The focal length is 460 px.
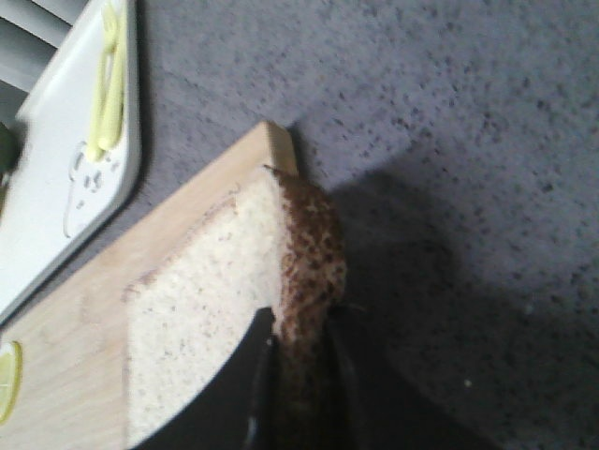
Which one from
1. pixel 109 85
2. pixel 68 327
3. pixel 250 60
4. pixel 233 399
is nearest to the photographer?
pixel 233 399

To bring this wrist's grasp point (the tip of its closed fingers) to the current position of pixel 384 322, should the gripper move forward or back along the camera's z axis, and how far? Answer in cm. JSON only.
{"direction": "forward", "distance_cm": 4.0}

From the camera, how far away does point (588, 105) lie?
133mm

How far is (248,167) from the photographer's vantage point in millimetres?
210

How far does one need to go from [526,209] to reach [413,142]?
4.9cm

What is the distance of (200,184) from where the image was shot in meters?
0.234

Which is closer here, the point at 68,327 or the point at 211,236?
the point at 211,236

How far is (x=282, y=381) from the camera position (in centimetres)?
9.5

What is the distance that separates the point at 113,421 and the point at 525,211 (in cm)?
21.2

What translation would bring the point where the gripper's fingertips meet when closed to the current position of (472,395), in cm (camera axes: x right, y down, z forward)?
(4.7, 2.0, 1.7)

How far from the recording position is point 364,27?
0.205m

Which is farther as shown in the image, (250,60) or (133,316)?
(250,60)

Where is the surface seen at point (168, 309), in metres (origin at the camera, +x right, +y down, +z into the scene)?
(-0.052, 0.039, 0.189)

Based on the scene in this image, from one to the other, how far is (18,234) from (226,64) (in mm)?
316

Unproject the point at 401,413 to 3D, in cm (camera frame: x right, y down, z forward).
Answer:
(1.5, 2.9, 6.8)

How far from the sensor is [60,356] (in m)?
0.293

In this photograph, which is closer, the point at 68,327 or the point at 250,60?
the point at 250,60

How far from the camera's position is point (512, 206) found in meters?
0.140

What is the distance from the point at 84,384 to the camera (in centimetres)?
26.2

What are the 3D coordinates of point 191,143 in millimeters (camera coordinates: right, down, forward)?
(-65, -43, 285)

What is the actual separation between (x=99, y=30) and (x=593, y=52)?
45.4cm

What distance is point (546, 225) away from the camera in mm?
132

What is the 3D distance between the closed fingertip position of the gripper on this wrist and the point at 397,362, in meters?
0.047

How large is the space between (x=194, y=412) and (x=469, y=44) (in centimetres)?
15.2

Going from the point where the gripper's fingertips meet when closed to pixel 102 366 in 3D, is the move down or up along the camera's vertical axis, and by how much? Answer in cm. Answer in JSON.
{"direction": "down", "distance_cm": 5.1}

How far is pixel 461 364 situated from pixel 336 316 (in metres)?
0.056

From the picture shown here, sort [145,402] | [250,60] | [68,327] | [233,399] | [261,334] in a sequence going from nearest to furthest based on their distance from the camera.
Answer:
[233,399] → [261,334] → [145,402] → [250,60] → [68,327]
